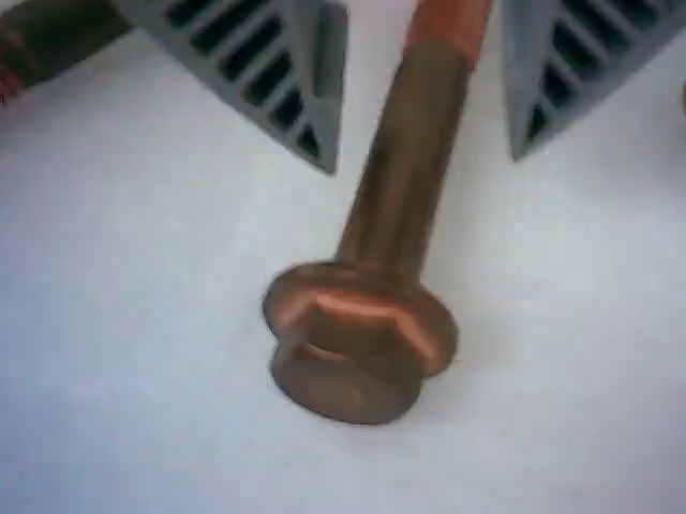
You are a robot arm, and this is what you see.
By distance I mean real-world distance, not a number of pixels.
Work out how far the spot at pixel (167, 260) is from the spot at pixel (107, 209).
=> 2.3 centimetres.
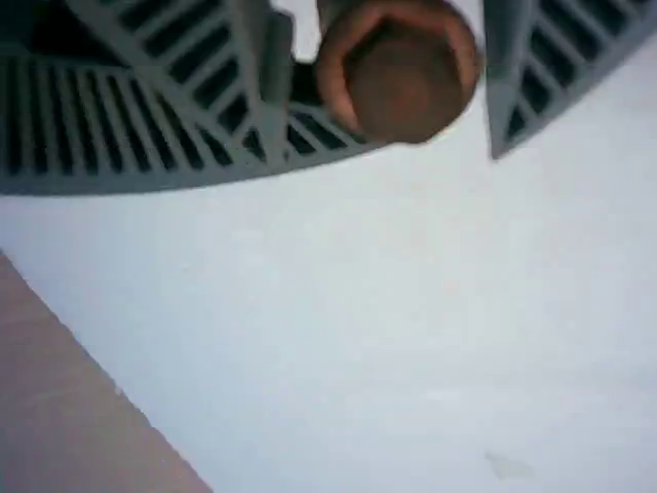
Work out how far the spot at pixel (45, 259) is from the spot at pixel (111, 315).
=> 4.1 centimetres.
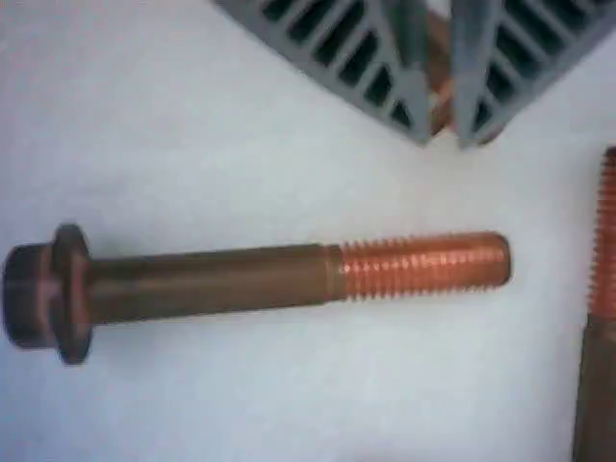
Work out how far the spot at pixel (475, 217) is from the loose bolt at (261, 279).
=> 8.3 centimetres.
